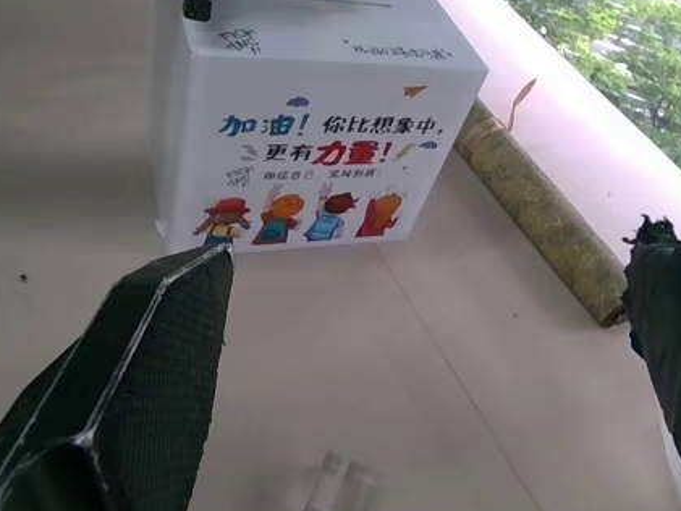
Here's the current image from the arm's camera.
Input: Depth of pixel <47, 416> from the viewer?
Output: 2.5 inches
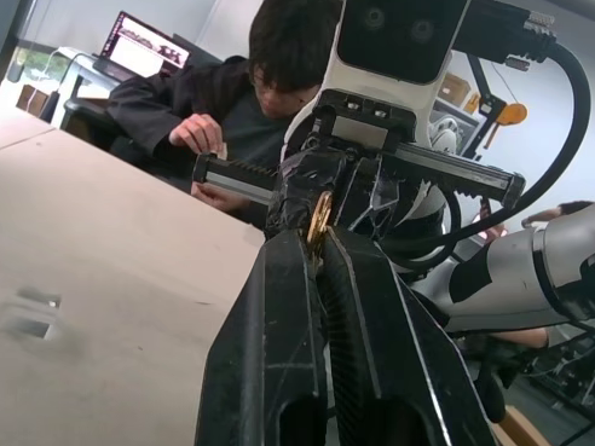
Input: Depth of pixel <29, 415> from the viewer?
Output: 9.6 inches
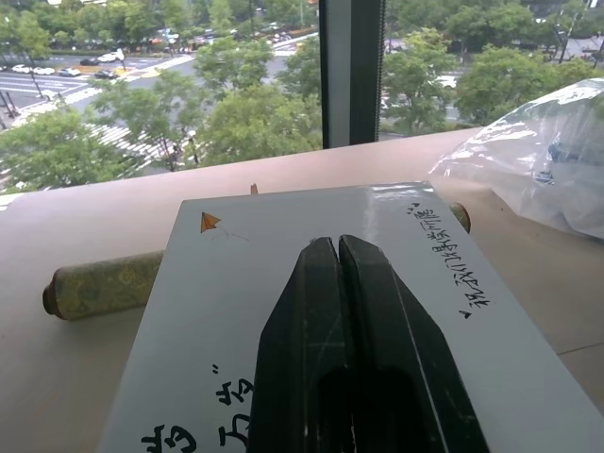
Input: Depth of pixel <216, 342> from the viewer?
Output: 4.3 inches
